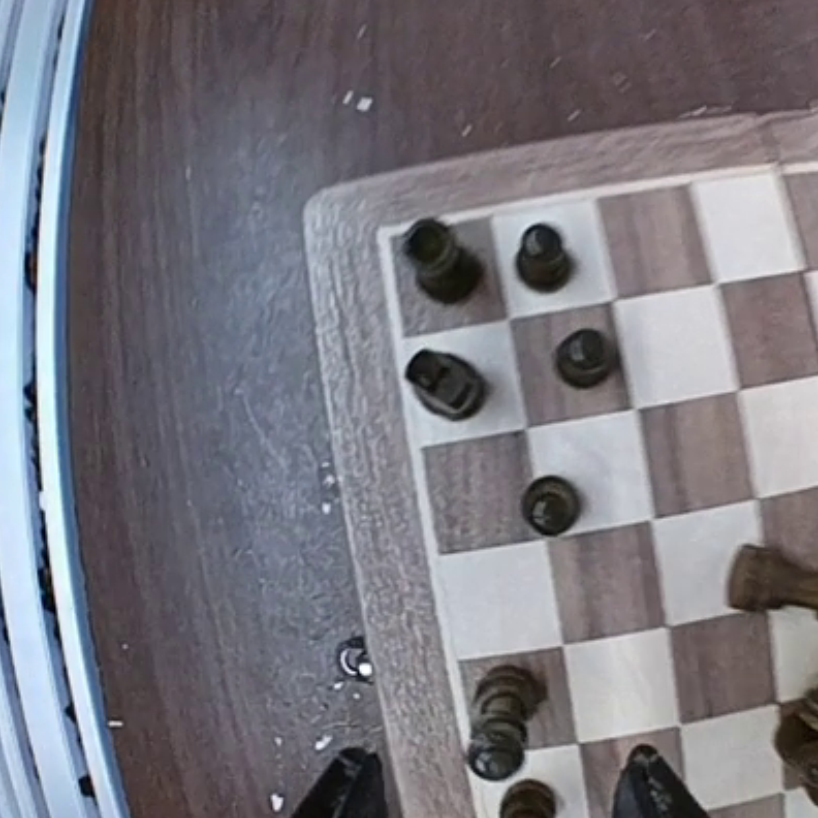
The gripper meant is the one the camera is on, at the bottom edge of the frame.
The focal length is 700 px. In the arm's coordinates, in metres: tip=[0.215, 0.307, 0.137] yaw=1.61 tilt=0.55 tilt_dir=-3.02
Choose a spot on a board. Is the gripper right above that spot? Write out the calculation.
Board: at (790, 275)
Where the gripper would land: (514, 645)
Gap right in the image ≈ 0.083 m
Gap up in the image ≈ 0.101 m
Image right, in the arm's axes = (cos(yaw), sin(yaw)) = (cos(1.61), sin(1.61)) = (-0.039, 0.999)
Image up, in the arm's axes = (-sin(yaw), cos(yaw)) = (-0.999, -0.039)
Move = gap right × image right + gap up × image up = 0.083 × (-0.039, 0.999) + 0.101 × (-0.999, -0.039) = (-0.104, 0.079) m
Target = tip + move = (0.215, 0.307) + (-0.104, 0.079) = (0.111, 0.386) m
Length of the move = √((-0.104)² + 0.079²) = 0.131 m
Lined up (within 0.02 m)? 0.131 ≥ 0.02, so no
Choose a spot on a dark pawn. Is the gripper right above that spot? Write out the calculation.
Dark pawn: at (449, 273)
Where the gripper would land: (514, 645)
Gap right in the image ≈ -0.013 m
Gap up in the image ≈ 0.098 m
Image right, in the arm's axes = (cos(yaw), sin(yaw)) = (cos(1.61), sin(1.61)) = (-0.039, 0.999)
Image up, in the arm's axes = (-sin(yaw), cos(yaw)) = (-0.999, -0.039)
Move = gap right × image right + gap up × image up = -0.013 × (-0.039, 0.999) + 0.098 × (-0.999, -0.039) = (-0.097, -0.017) m
Target = tip + move = (0.215, 0.307) + (-0.097, -0.017) = (0.118, 0.290) m
Length of the move = √((-0.097)² + (-0.017)²) = 0.098 m
Lined up (within 0.02 m)? 0.098 ≥ 0.02, so no
